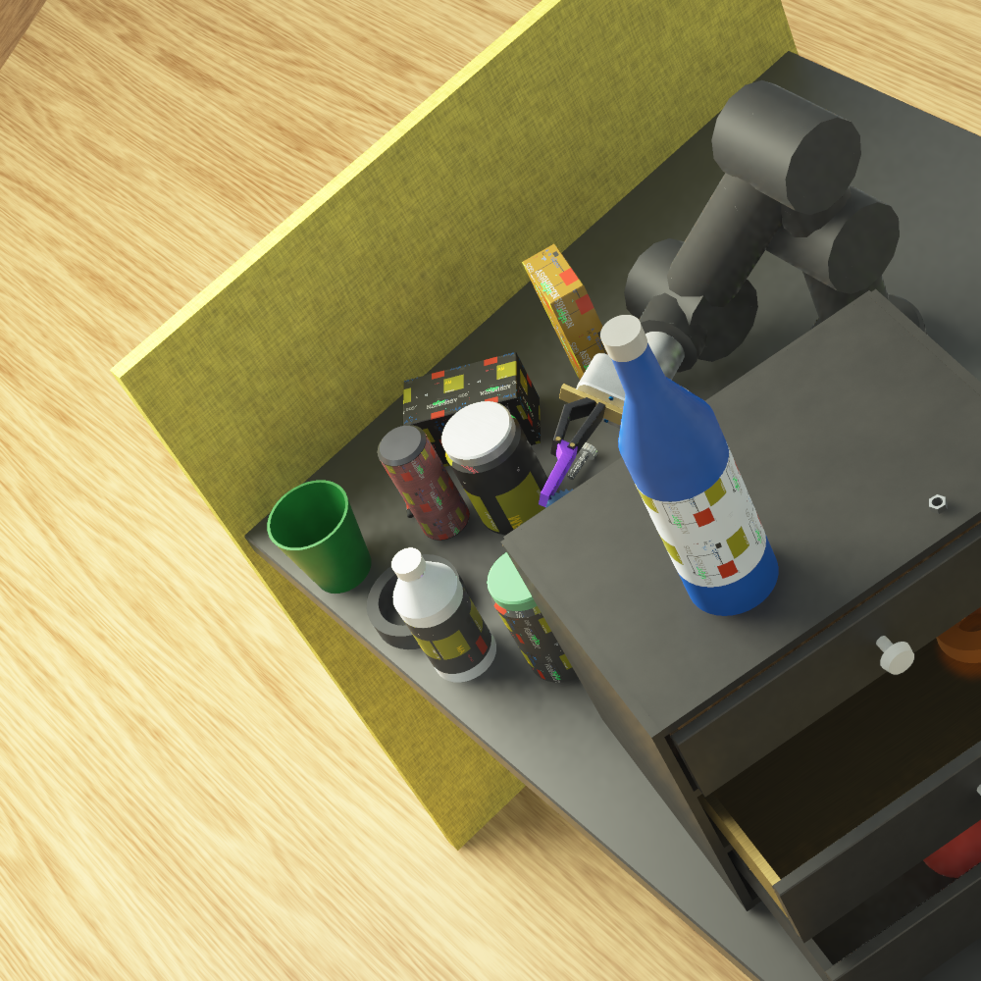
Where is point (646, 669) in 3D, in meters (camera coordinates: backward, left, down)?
(-1.759, -0.124, 0.142)

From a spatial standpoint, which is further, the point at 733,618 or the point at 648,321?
the point at 648,321

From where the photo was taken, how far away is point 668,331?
2.203 m

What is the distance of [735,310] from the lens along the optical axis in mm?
2232

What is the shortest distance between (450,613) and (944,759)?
0.516 m

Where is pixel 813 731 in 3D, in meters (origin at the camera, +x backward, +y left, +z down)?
(-1.885, -0.275, 0.205)

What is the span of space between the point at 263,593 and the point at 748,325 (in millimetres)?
1271

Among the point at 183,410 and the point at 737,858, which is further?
the point at 183,410

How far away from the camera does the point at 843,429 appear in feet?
6.044

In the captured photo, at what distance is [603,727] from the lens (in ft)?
6.872

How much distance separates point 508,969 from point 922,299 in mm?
1024

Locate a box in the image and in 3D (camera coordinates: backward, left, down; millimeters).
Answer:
(566, 306), at (-2225, -76, -185)

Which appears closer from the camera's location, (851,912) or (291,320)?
(851,912)

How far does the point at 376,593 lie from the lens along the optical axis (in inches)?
89.33

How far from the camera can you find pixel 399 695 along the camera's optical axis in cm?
270.1

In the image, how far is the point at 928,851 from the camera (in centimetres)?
177.0

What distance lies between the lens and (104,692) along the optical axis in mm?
3314

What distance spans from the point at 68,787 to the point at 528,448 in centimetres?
127.5
